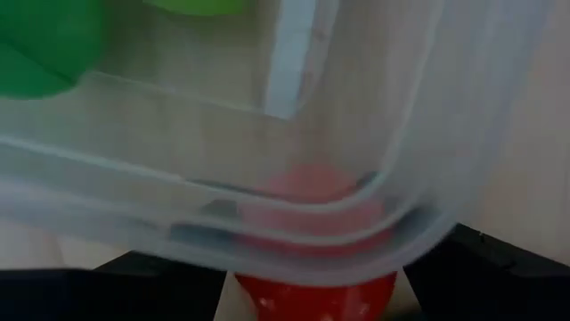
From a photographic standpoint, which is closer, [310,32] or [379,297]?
[379,297]

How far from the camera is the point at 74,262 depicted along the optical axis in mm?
119

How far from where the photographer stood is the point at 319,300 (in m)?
0.07

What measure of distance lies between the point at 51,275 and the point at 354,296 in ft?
0.21

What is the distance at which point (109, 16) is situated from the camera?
0.10 metres

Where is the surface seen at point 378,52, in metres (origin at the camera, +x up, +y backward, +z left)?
(0.040, -0.103, -0.033)

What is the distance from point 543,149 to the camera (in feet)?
0.35

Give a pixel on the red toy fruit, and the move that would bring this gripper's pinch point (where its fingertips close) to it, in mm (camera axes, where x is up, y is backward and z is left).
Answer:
(316,295), offset (-15, 36, 3)

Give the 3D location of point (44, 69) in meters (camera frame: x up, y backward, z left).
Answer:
(0.025, -0.077, 0.066)

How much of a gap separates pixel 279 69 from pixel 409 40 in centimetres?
4.8

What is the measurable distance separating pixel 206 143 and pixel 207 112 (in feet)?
0.04

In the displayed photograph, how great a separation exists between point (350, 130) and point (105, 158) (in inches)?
3.77

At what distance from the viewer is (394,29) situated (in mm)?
102

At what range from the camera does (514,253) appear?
0.06 metres

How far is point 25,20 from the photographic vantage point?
68mm

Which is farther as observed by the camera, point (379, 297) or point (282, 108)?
point (282, 108)

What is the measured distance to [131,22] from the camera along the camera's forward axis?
4.09 inches
